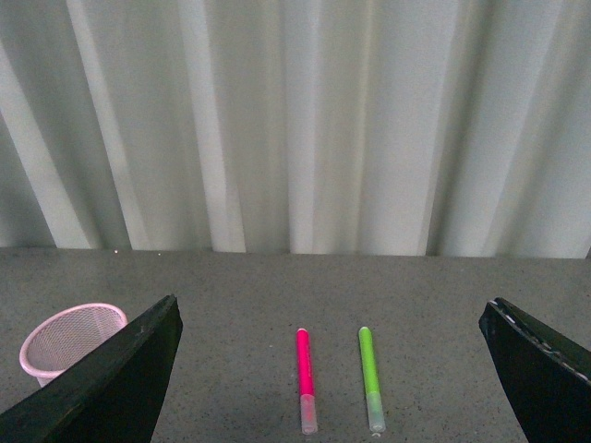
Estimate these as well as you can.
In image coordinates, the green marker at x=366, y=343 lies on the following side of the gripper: right.
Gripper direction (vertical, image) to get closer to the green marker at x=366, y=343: down.
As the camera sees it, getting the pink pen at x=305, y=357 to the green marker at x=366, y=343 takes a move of 0.076 m to the right, 0.011 m up and 0.018 m forward.
